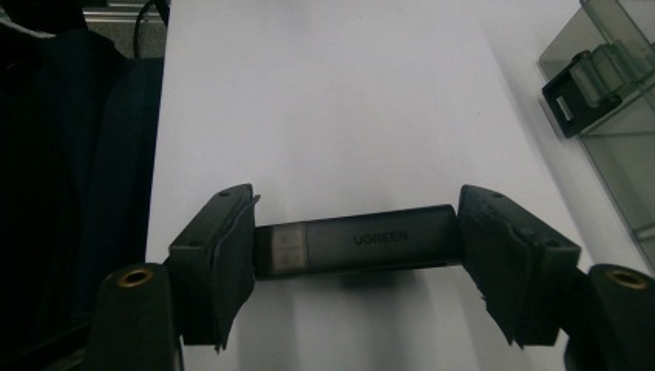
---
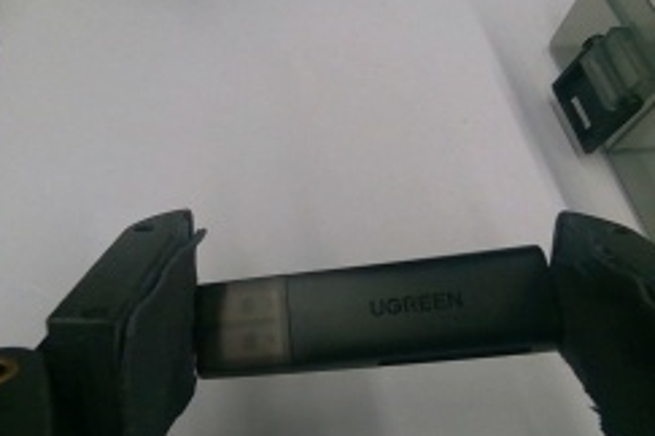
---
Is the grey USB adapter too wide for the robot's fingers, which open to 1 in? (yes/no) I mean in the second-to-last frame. No
